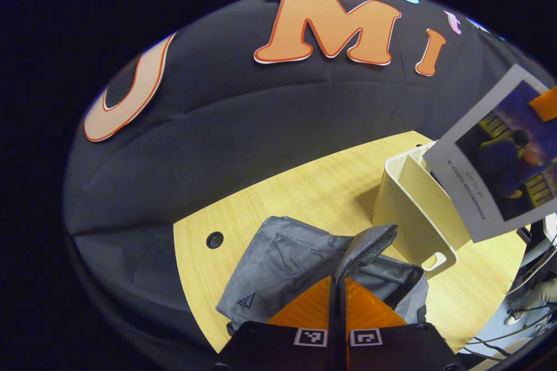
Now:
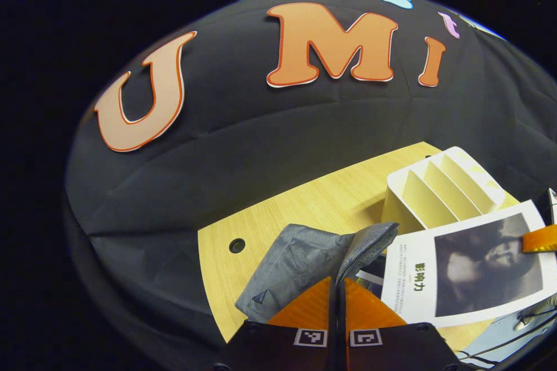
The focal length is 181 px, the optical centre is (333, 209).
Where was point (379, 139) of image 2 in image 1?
[369, 125]
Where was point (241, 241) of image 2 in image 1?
[219, 235]
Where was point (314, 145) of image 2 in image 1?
[301, 129]
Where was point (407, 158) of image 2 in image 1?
[398, 146]
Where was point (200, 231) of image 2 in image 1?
[175, 224]
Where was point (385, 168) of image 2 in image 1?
[376, 155]
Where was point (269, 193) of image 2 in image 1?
[249, 181]
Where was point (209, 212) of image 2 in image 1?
[185, 203]
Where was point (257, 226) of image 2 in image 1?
[236, 218]
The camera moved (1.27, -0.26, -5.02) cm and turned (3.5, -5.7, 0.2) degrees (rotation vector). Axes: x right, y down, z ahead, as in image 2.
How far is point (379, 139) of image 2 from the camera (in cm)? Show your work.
Same point in image 1: (369, 125)
Lens distortion: too large to triangulate
Estimated depth: about 66.1 cm
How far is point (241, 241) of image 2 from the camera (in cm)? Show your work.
Same point in image 1: (219, 235)
Lens distortion: too large to triangulate
Estimated depth: about 49.5 cm
